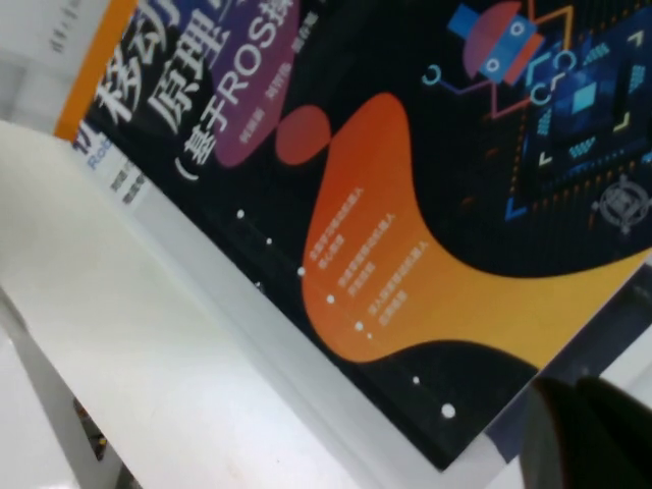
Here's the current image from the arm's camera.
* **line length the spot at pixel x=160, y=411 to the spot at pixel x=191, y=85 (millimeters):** 177
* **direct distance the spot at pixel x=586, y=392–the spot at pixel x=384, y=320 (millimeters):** 125
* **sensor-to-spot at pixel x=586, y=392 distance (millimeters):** 107
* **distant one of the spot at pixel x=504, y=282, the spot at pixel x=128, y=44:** spot at pixel x=128, y=44
